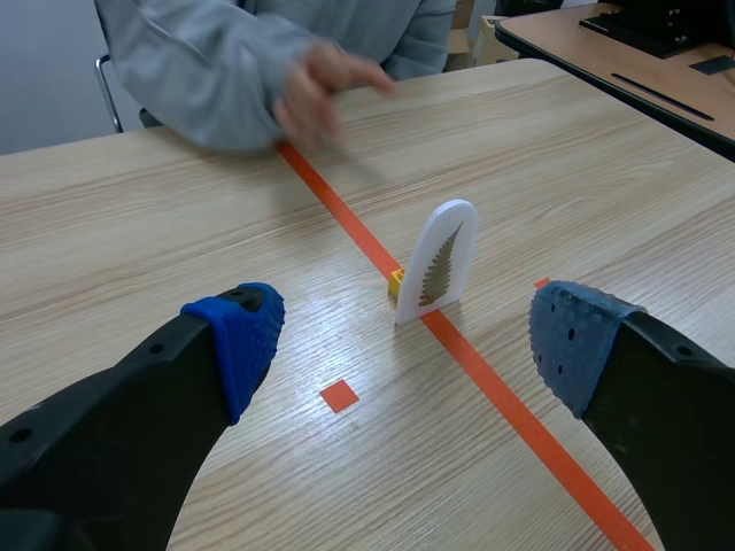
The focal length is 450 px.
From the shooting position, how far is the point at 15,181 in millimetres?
423

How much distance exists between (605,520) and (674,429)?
245 mm

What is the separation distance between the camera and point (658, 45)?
0.897 metres

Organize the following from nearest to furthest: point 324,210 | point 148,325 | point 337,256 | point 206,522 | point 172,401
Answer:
point 172,401, point 206,522, point 148,325, point 337,256, point 324,210

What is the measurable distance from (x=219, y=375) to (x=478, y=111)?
0.612m

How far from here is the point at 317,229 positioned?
427 millimetres

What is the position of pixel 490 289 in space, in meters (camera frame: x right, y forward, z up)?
(0.106, 0.399, -0.004)

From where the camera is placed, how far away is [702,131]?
0.651m

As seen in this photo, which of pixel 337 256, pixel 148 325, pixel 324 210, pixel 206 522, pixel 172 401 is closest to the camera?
pixel 172 401

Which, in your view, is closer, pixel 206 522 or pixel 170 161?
pixel 206 522

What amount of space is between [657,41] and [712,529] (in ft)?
3.707

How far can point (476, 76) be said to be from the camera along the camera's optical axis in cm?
70.2

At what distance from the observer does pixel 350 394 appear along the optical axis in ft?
1.037

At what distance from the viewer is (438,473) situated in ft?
0.937

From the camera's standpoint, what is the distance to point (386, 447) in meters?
0.293

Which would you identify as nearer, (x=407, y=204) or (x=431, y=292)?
(x=431, y=292)

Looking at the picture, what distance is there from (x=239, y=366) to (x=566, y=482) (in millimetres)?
266

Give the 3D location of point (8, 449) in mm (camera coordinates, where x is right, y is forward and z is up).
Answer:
(-49, 60, -22)

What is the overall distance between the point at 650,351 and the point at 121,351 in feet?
1.080

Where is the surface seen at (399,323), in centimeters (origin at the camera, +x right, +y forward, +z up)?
(2.2, 36.0, -3.0)

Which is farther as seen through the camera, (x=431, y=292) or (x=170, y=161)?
(x=170, y=161)

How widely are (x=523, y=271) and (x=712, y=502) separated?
35.6 centimetres

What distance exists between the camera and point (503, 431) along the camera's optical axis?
31.0 cm
